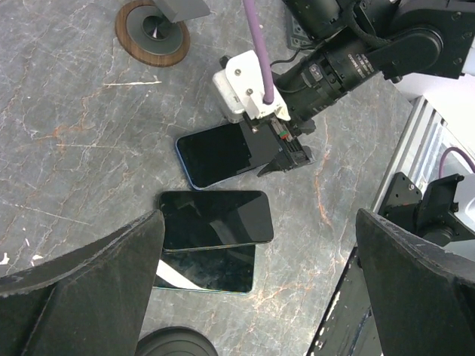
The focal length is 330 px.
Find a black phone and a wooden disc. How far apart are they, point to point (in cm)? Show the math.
Black phone: at (214, 269), depth ≈ 38.5 cm
Wooden disc: at (159, 61), depth ≈ 41.6 cm
Offset across the image ≈ 26.8 cm
Depth offset = 41.6 − 38.5 = 3.1 cm
Total distance = √(offset across the image² + depth offset²) = √(26.8² + 3.1²) = 27.0 cm
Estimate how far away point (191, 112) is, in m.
0.428
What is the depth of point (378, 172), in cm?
57.3
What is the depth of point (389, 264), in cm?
10.8
